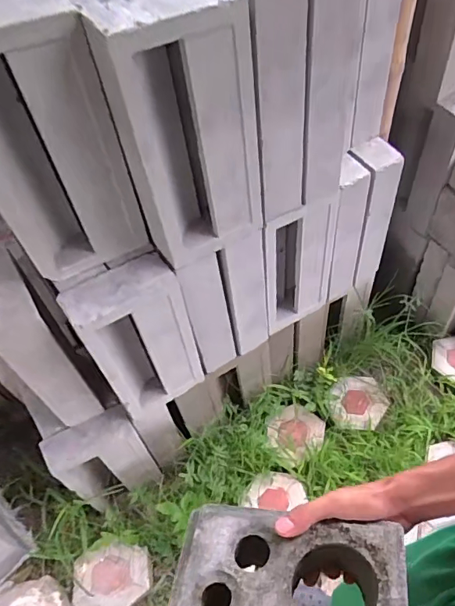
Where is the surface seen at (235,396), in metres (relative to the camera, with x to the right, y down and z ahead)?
(0.037, 0.289, 1.371)

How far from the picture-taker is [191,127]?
77.9 cm

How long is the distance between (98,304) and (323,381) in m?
0.836

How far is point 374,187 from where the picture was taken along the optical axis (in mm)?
1133

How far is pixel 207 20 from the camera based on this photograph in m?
0.661

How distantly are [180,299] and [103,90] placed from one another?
39.5 cm

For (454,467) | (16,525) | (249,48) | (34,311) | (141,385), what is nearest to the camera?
(454,467)

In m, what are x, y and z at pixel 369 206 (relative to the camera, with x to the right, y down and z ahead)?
(0.366, -0.227, 1.173)

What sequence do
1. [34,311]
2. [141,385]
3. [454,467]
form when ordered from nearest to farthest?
[454,467] < [34,311] < [141,385]

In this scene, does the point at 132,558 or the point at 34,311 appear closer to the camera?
the point at 34,311

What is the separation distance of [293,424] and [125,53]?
1.128 m

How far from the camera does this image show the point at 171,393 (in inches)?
46.59

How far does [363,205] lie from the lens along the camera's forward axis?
1.148 metres

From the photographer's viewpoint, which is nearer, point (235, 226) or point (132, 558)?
point (235, 226)

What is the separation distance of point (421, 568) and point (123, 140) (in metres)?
0.718

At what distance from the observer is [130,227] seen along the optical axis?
36.08 inches

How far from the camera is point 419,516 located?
40.6 cm

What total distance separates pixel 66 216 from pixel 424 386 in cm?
117.1

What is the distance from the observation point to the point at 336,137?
1005 mm

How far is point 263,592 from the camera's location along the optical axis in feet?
1.216

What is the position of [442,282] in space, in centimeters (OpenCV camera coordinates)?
(70.6, -5.6, 144.5)

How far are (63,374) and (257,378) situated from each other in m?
0.551

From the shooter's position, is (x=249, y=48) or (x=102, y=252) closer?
(x=249, y=48)
